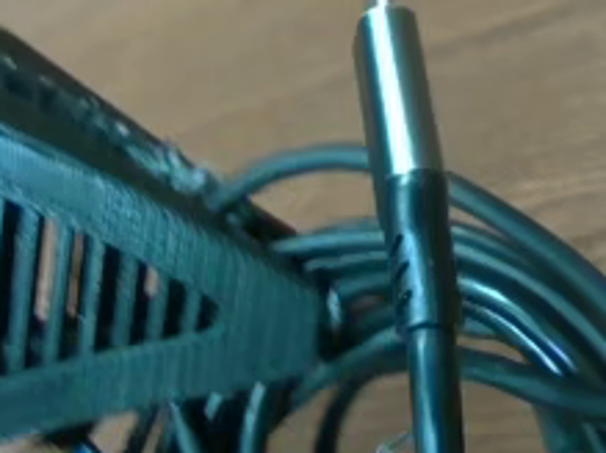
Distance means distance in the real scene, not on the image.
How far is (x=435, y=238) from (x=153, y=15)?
603mm

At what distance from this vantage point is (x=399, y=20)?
0.108 metres

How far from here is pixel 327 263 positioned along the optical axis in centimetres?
13.9

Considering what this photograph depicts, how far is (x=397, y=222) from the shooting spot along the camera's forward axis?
10.1cm

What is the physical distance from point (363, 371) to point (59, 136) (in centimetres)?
5.6

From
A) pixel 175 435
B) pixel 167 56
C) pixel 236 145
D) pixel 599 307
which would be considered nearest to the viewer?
pixel 599 307

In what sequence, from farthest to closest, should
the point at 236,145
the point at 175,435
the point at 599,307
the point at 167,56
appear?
the point at 167,56, the point at 236,145, the point at 175,435, the point at 599,307

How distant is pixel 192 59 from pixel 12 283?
46.6 centimetres

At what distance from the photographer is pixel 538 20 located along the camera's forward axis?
359 millimetres

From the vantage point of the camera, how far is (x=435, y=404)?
9.3 centimetres

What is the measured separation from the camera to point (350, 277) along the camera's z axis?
0.138 m

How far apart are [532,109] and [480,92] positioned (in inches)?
1.29

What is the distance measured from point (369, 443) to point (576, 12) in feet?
0.608

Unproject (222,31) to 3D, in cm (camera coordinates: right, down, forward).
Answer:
(-4.6, -12.1, 57.4)

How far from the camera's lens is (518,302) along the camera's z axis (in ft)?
0.404

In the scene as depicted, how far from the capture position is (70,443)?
14.3 centimetres

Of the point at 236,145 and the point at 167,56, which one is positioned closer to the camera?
the point at 236,145

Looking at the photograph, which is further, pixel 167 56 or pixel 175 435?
pixel 167 56

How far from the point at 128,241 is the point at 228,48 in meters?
0.438

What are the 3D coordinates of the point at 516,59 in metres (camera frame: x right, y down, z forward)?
(0.088, -0.069, 0.359)

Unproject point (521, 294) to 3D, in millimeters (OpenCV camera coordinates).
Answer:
(31, 10, 123)

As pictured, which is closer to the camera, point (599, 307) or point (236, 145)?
point (599, 307)

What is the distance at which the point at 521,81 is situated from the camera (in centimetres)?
35.0
